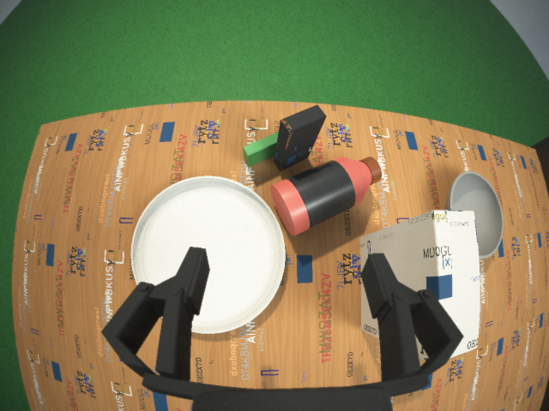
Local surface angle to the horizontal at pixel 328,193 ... 17°
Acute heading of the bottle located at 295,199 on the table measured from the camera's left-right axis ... 26°
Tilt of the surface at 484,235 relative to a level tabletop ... 38°
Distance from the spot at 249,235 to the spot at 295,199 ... 6.9 centimetres
